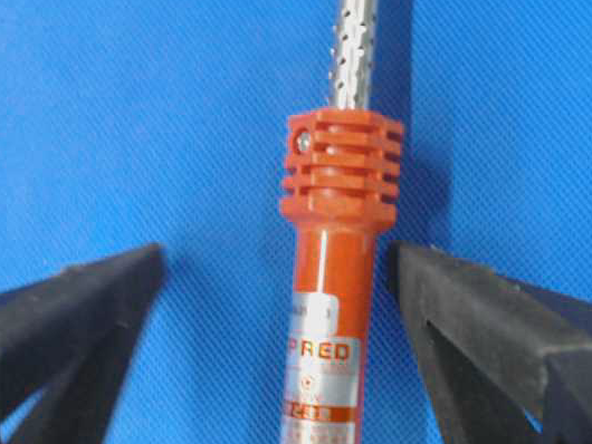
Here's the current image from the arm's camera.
Query: closer to camera: the spot at (489, 438) or the spot at (438, 123)?
Result: spot at (489, 438)
Query: Say the depth of the spot at (244, 347). Measure in mm. Number only.
Result: 150
Query: Checking: how far is the spot at (542, 314) from my camera right now? Measure in mm. Number only.
Result: 97
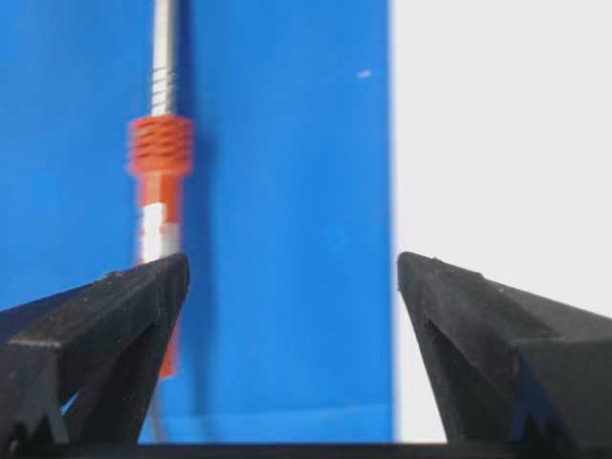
Query: Say the depth of the spot at (80, 103). Measure in mm. Number only.
Result: 276
Query: Checking: how far is the spot at (103, 269) from my camera right now? Measure in mm. Number only.
Result: 274
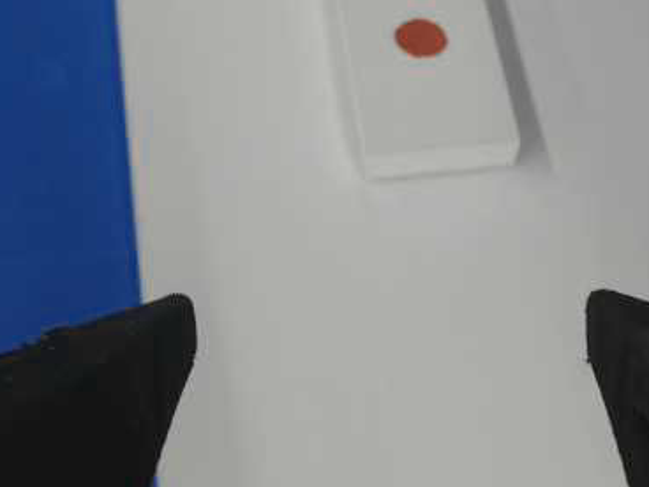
Query: Say the depth of the spot at (300, 94). Measure in mm. Number only.
Result: 429
Query: Checking: how far is the spot at (214, 445) from my camera right now? Measure in mm. Number only.
Result: 362
